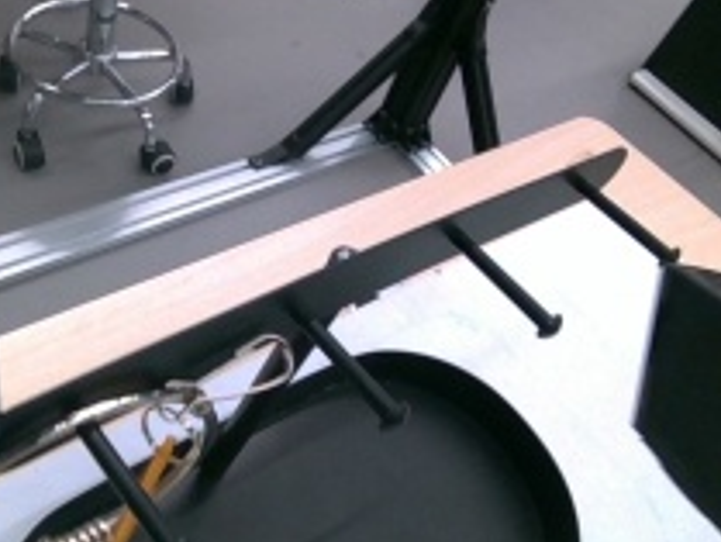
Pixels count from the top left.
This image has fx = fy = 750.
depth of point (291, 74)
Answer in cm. 166 cm
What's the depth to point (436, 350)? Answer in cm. 46 cm
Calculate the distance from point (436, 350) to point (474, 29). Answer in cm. 107 cm
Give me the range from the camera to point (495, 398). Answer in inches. 16 in
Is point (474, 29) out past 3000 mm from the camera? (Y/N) N
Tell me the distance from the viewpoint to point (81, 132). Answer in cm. 134 cm
